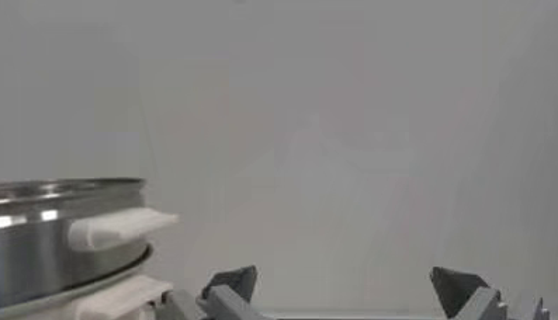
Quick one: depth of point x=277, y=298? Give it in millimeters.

The camera is 685 mm from point x=277, y=298.

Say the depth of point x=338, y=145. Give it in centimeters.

64.8 cm.

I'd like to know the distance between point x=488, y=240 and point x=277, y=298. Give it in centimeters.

About 31.4 cm apart.

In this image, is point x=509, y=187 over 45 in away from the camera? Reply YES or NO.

NO.

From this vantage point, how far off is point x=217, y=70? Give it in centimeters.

About 69.5 cm from the camera.

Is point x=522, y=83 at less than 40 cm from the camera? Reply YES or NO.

NO.

